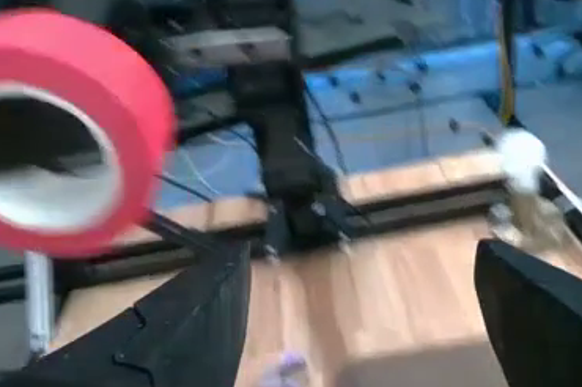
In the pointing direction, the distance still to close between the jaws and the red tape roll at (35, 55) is 0.023 meters.
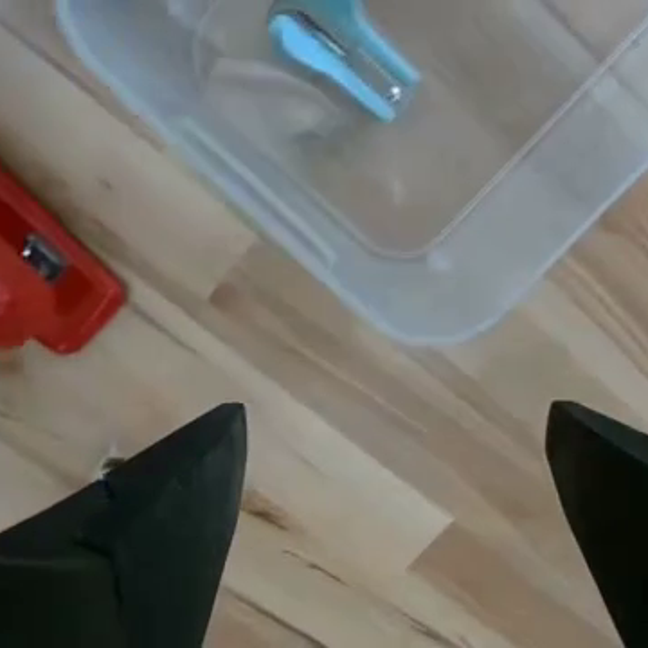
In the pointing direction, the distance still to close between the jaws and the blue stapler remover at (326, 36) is 0.120 meters.
